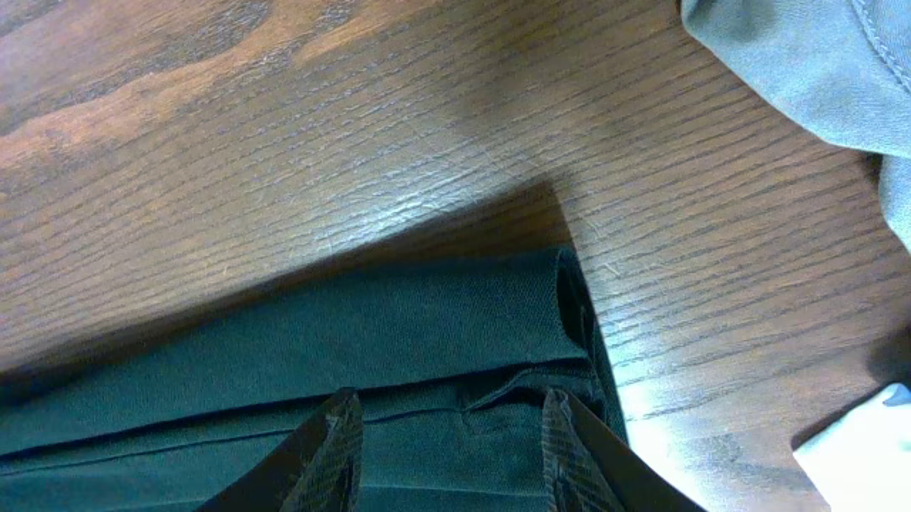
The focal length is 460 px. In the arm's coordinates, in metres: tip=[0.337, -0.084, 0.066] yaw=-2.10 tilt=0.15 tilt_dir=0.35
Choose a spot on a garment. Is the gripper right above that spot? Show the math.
Garment: at (817, 51)
Going straight down, the gripper lands at: (473, 296)
Error right in the picture ≈ 0.082 m
Error up in the picture ≈ 0.074 m
Picture right, in the arm's axes = (cos(yaw), sin(yaw)) = (cos(-2.10), sin(-2.10)) = (-0.505, -0.863)
Picture up, in the arm's axes = (-sin(yaw), cos(yaw)) = (0.863, -0.505)
Move = error right × picture right + error up × picture up = 0.082 × (-0.505, -0.863) + 0.074 × (0.863, -0.505) = (0.022, -0.108) m
New position = tip + move = (0.337, -0.084) + (0.022, -0.108) = (0.359, -0.192) m
Length of the move = √(0.022² + (-0.108)²) = 0.110 m
Lined up (within 0.02 m)? 0.110 ≥ 0.02, so no
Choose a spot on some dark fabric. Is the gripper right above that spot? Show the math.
Dark fabric: at (450, 336)
Going straight down, the gripper lands at: (473, 296)
Error right in the picture ≈ -0.007 m
Error up in the picture ≈ -0.014 m
Picture right, in the arm's axes = (cos(yaw), sin(yaw)) = (cos(-2.10), sin(-2.10)) = (-0.505, -0.863)
Picture up, in the arm's axes = (-sin(yaw), cos(yaw)) = (0.863, -0.505)
Move = error right × picture right + error up × picture up = -0.007 × (-0.505, -0.863) + (-0.014) × (0.863, -0.505) = (-0.009, 0.013) m
New position = tip + move = (0.337, -0.084) + (-0.009, 0.013) = (0.328, -0.071) m
Length of the move = √((-0.009)² + 0.013²) = 0.016 m
Lined up (within 0.02 m)? 0.016 < 0.02, so yes
